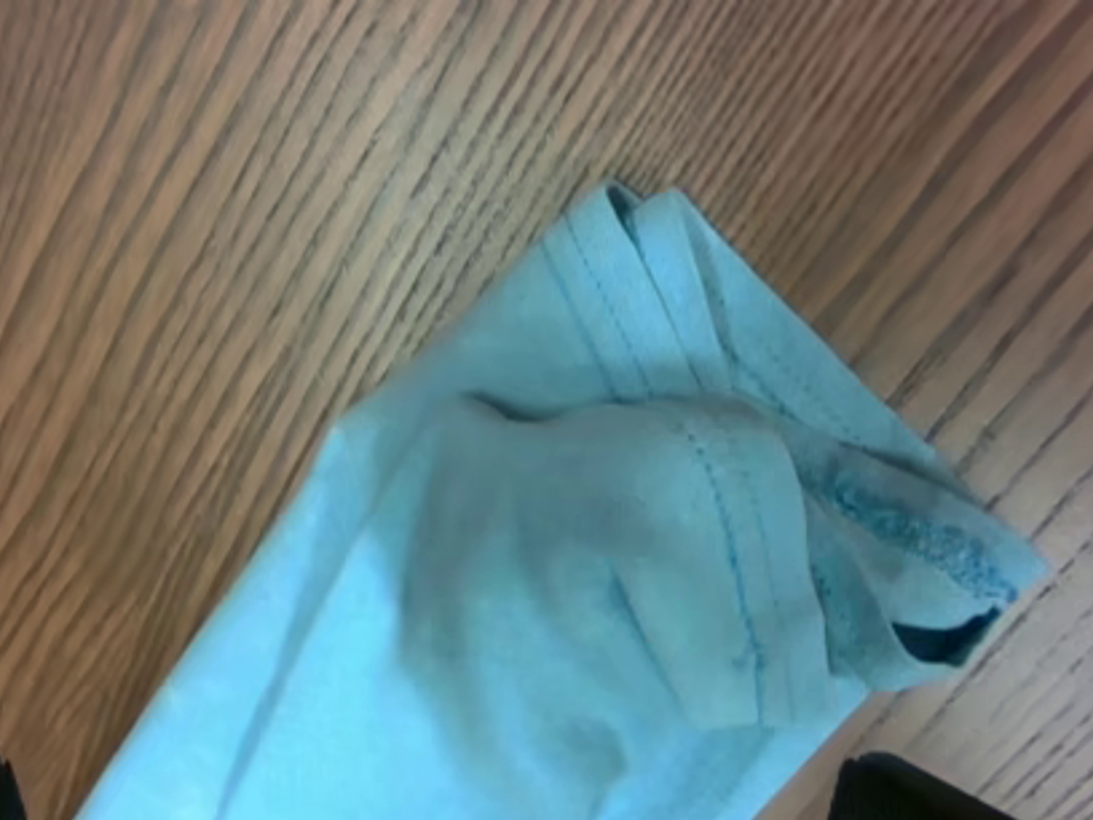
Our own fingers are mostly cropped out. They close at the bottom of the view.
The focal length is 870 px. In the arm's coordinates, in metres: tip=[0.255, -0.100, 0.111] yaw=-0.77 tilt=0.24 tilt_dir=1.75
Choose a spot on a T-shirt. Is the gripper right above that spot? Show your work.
T-shirt: at (649, 561)
Where the gripper would land: (505, 545)
Gap right in the picture ≈ 0.027 m
Gap up in the picture ≈ 0.001 m
Picture right, in the arm's axes = (cos(yaw), sin(yaw)) = (cos(-0.77), sin(-0.77)) = (0.718, -0.696)
Picture up, in the arm's axes = (-sin(yaw), cos(yaw)) = (0.696, 0.718)
Move = gap right · picture right + gap up · picture up = 0.027 · (0.718, -0.696) + 0.001 · (0.696, 0.718) = (0.020, -0.018) m
New position = tip + move = (0.255, -0.100) + (0.020, -0.018) = (0.275, -0.118) m
Length of the move = √(0.020² + (-0.018)²) = 0.027 m
Lined up (within 0.02 m)? 0.027 ≥ 0.02, so no
